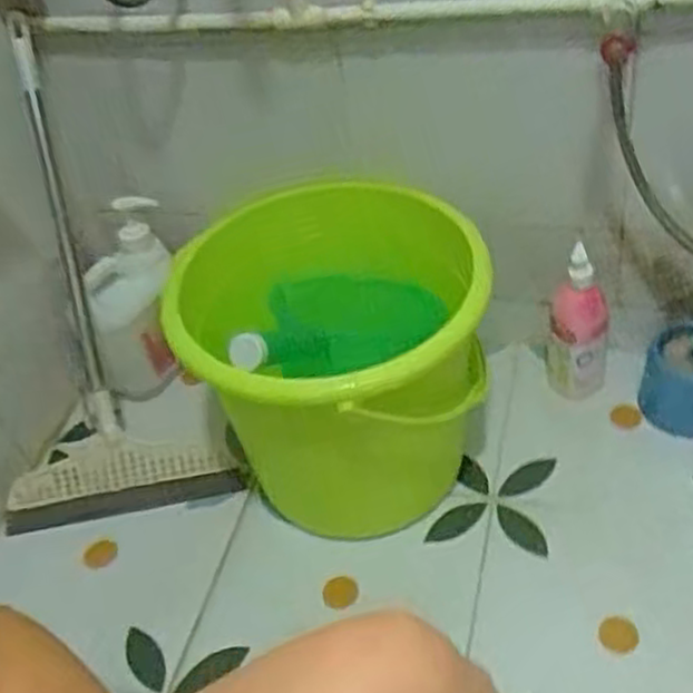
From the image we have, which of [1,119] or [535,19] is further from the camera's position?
[1,119]

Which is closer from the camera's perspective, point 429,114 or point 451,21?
point 451,21

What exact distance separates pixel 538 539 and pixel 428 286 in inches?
12.57

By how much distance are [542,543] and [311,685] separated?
0.611 m

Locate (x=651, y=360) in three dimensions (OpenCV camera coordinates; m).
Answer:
(0.384, 0.018, 1.058)

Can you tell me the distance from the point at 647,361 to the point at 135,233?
693mm

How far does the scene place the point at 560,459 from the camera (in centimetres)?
105.1

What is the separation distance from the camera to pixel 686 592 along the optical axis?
0.889 m

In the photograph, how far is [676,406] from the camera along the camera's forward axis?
1.029m

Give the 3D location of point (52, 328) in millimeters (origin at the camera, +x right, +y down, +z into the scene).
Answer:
(-390, -25, 1158)

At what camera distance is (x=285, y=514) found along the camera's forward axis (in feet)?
3.281

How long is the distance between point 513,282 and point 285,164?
0.343 metres

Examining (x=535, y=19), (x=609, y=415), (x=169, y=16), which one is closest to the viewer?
(x=535, y=19)

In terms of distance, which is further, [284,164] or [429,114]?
[284,164]

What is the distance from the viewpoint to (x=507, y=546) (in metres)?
0.969

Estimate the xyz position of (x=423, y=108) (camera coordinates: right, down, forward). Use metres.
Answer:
(0.092, -0.282, 1.005)

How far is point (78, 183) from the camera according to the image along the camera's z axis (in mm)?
1289

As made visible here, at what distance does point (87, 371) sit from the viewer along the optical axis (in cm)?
118.4

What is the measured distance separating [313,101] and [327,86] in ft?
0.125

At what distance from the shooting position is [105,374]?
1.187 m

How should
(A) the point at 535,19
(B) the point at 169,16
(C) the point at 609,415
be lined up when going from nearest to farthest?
(A) the point at 535,19 → (B) the point at 169,16 → (C) the point at 609,415

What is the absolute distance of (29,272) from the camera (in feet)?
3.739

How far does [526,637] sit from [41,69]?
92.7 centimetres
